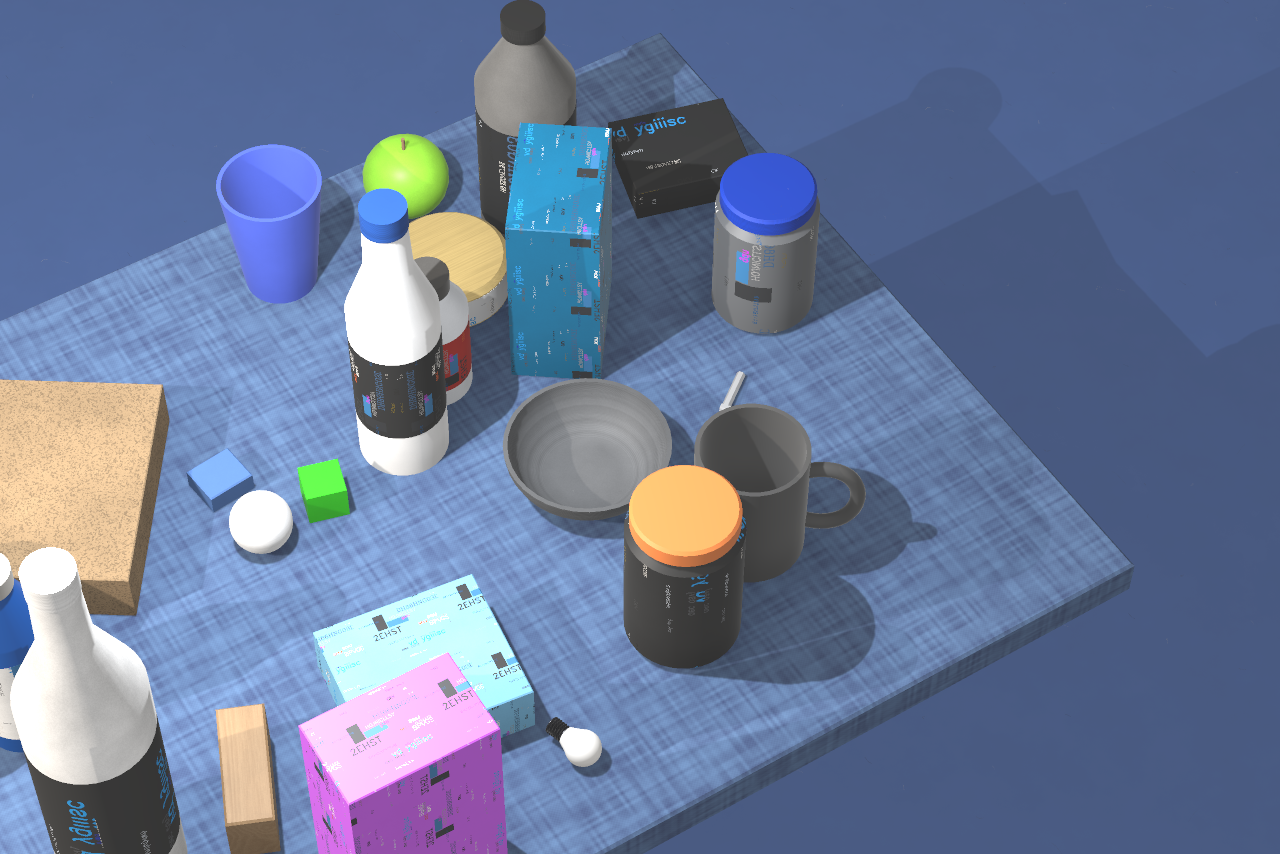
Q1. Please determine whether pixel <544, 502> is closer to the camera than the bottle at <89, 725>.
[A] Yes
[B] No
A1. B

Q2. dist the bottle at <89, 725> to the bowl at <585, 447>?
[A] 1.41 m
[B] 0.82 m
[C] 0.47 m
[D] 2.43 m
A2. C

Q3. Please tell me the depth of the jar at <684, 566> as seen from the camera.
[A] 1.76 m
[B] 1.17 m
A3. A

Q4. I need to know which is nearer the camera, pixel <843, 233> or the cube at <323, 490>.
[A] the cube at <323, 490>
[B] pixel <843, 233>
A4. A

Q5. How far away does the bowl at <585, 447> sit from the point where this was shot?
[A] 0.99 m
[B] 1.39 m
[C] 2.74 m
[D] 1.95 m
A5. D

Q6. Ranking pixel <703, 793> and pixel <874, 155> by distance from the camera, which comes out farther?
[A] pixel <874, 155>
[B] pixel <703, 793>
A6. A

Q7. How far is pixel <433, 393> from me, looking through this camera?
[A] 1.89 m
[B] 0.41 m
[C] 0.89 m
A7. A

